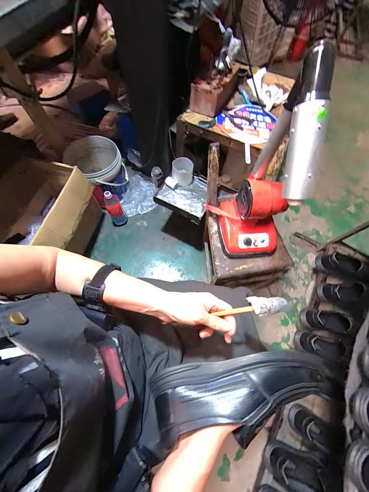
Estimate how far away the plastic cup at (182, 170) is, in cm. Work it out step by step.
Opposite edges: (182, 157), (182, 187)
True size: about 12.9 cm
Size in the image = 187 - 157 = 30 px
Focal length: about 190 px
Distance from the camera = focal length * true size / size in the image = 190 * 12.9 / 30 = 81.7 cm
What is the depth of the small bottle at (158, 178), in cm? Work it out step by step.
Opposite edges: (154, 166), (159, 187)
True size: about 12.2 cm
Size in the image = sqrt((159 - 154)^2 + (187 - 166)^2) = 22 px
Distance from the camera = focal length * true size / size in the image = 190 * 12.2 / 22 = 105.4 cm
